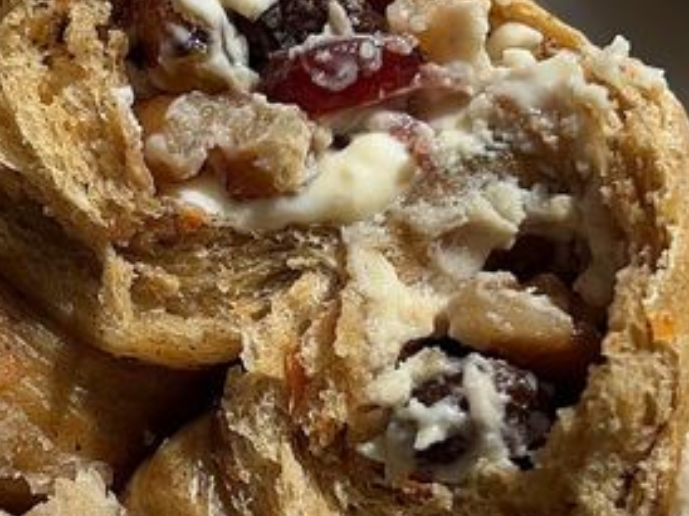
Input: will need to grip the chopped nut located at 230,142, how wide is it
Output: 1.2 cm
Input: The chopped nut located at 230,142 — depth?
A. 64.3 cm
B. 32.9 cm
C. 125.7 cm
Output: B.
Input: how big is the chopped nut located at 230,142 lengthwise
Output: 2.1 cm
